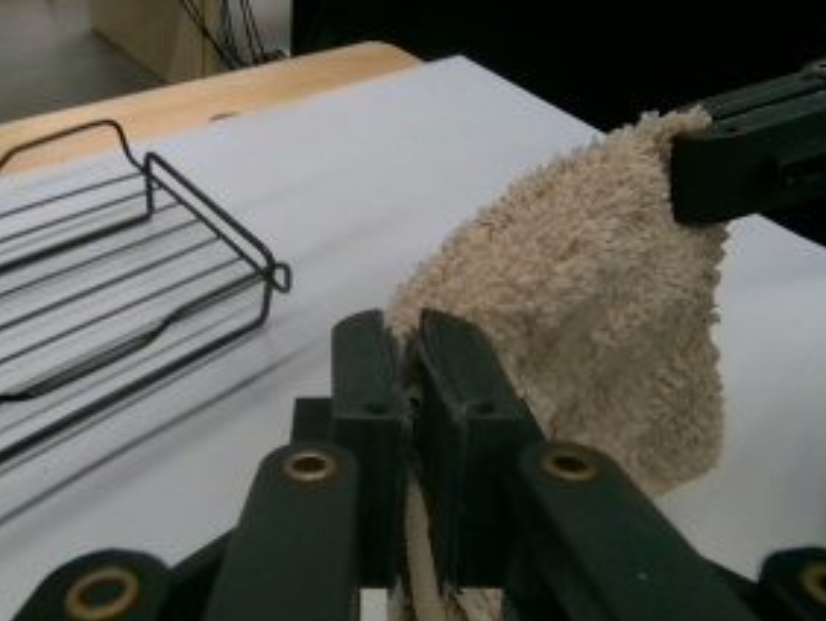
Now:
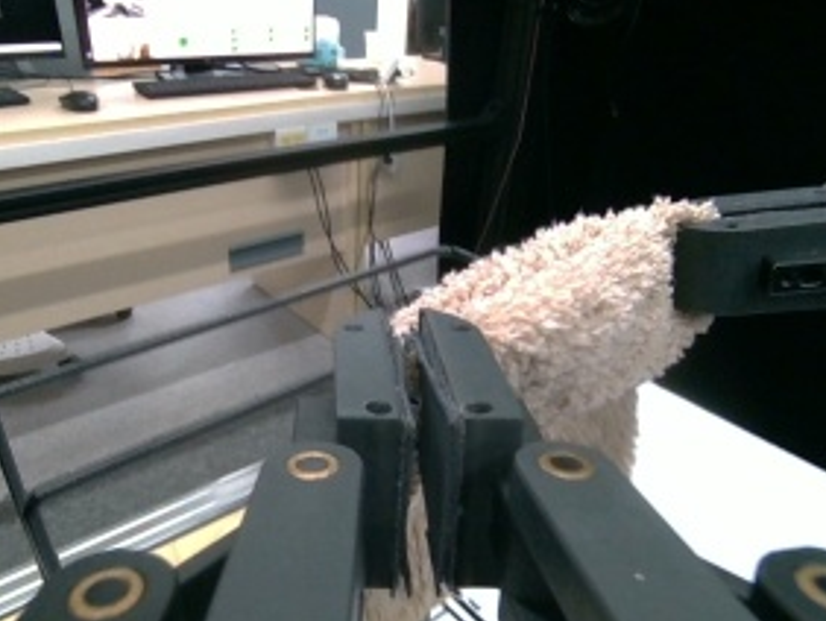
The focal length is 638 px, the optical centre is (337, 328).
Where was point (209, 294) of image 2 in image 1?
[36, 32]
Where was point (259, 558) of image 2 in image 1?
on the gripper
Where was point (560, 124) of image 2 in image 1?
out of view
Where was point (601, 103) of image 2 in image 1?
out of view
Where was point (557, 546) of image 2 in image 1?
on the gripper
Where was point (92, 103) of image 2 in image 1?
out of view
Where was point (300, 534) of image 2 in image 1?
on the gripper
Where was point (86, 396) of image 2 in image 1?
out of view
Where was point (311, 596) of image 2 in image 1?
on the gripper
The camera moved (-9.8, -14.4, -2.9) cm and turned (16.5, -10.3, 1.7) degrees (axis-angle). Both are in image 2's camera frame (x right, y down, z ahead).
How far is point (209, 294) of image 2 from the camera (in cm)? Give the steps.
Same point in image 1: (36, 32)
Lens distortion: small
Corrected for the turn = (36, 32) rotated by (-16.5, 10.3, -1.7) degrees = (180, 251)
Parallax in y = 251 − 294 = -43 px
Pixels from centre = 251 − 328 = -77 px
Depth = (focal length × move down − pixels from centre × move ahead) ÷ parallax = (638 × (-14.4) − (-77) × (-2.9)) ÷ (-43) = (-9187.2 − 223.3) ÷ (-43) = -9410.5 ÷ (-43) = 218.8 cm
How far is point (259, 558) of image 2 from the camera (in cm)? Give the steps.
Same point in image 1: it moves with the camera, so can't triangulate
Estimated depth ≈ 5.7 cm
